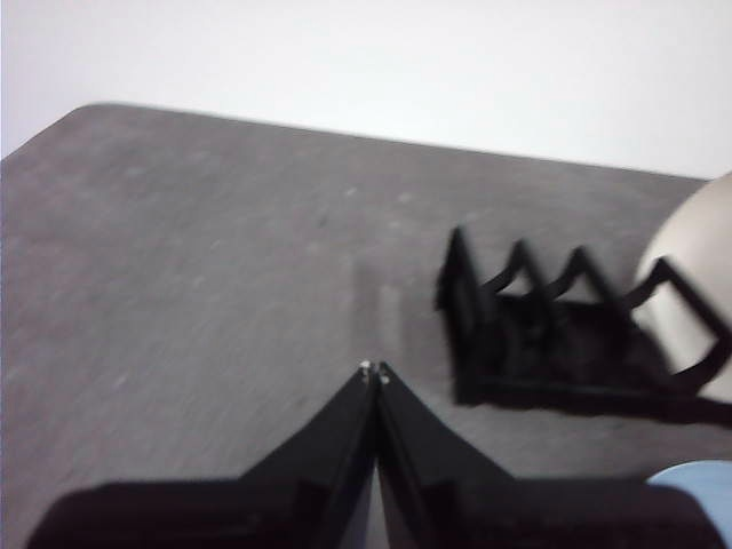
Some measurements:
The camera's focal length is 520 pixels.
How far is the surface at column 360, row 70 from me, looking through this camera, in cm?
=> 72.0 cm.
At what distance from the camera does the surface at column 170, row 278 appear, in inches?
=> 16.4 in.
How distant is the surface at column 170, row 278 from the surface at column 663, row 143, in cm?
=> 73.3 cm.
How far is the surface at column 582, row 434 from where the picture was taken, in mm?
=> 349 mm.
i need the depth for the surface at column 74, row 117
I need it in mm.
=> 661 mm.
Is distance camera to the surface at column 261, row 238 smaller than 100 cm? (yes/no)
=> Yes.
